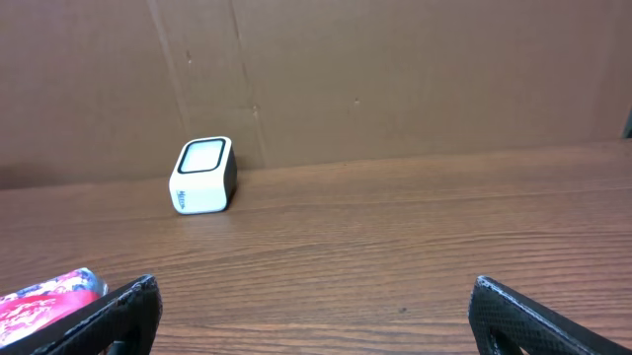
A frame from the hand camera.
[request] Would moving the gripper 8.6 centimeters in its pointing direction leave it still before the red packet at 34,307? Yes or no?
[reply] Yes
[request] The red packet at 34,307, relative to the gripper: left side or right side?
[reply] Left
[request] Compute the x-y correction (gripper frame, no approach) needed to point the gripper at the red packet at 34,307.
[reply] 24.8 centimeters to the left, 15.1 centimeters down
